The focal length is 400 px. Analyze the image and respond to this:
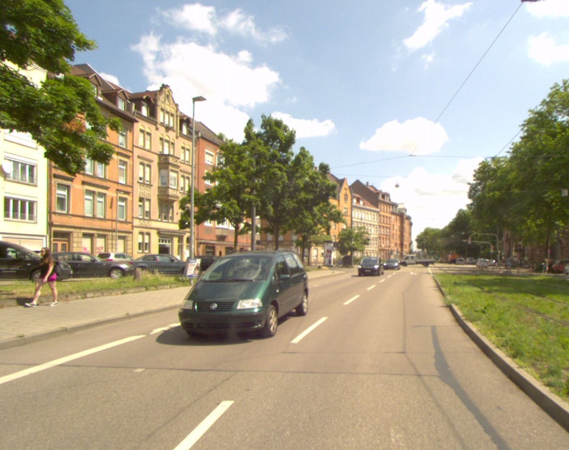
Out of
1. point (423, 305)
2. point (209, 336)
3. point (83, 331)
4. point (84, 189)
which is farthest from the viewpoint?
point (84, 189)

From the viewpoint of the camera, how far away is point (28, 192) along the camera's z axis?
32.0m

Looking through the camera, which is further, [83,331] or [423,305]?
[423,305]

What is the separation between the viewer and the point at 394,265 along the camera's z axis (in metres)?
48.5

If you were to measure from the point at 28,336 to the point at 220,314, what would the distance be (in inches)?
171

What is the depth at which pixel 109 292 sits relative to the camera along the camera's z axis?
14812 mm

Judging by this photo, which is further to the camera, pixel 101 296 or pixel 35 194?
pixel 35 194

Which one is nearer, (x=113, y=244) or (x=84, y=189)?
(x=84, y=189)

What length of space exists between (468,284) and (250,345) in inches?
599

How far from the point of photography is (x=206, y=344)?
26.2 feet

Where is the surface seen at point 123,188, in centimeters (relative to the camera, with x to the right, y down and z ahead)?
(-1482, -320, 4111)

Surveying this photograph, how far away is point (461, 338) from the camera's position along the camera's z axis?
740 cm

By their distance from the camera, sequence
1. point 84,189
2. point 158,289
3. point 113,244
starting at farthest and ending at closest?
point 113,244 → point 84,189 → point 158,289

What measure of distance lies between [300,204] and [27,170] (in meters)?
19.6

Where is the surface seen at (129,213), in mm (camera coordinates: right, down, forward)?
(-14584, -909, 41764)

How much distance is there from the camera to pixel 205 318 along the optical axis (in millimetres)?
7442

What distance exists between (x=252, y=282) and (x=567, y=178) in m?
31.4

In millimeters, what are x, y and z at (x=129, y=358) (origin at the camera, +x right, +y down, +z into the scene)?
(-2607, 2321, 7177)

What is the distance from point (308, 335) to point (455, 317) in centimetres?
388

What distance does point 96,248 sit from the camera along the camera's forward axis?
124 feet

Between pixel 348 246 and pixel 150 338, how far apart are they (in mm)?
52478

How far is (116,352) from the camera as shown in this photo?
25.5 ft

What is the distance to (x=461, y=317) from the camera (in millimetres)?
8635
